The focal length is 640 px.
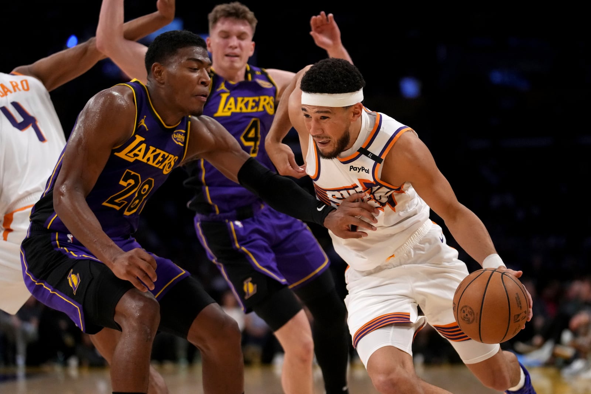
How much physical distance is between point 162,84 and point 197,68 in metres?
0.21

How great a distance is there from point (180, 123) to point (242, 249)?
4.63 feet

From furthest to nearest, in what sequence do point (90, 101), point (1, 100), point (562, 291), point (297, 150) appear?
point (297, 150) > point (562, 291) > point (1, 100) > point (90, 101)

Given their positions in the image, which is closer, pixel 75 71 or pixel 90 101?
pixel 90 101

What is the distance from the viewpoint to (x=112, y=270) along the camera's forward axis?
10.3 ft

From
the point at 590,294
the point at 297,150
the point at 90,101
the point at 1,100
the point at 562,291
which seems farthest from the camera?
the point at 297,150

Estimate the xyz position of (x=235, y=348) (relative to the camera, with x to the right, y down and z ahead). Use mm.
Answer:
(-329, 838, 3545)

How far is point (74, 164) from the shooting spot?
10.6ft

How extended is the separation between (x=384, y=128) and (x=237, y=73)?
1.73 m

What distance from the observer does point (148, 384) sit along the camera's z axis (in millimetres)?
3152

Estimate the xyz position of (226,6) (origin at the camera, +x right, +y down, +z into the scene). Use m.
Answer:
(-0.53, -1.48, 4.99)

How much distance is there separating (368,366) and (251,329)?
7.08m

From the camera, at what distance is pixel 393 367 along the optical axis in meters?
3.38

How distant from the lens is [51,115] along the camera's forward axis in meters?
4.57

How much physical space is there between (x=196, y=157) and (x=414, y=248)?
4.86 ft

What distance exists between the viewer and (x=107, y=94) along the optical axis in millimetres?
3381

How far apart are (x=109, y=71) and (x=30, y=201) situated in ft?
33.4

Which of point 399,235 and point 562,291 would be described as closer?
point 399,235

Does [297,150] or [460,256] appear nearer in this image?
[460,256]

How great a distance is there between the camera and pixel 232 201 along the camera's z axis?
4934 millimetres

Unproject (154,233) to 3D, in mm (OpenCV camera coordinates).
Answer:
(-2971, 761, 13500)

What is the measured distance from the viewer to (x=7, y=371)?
952 cm

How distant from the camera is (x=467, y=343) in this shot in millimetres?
3832
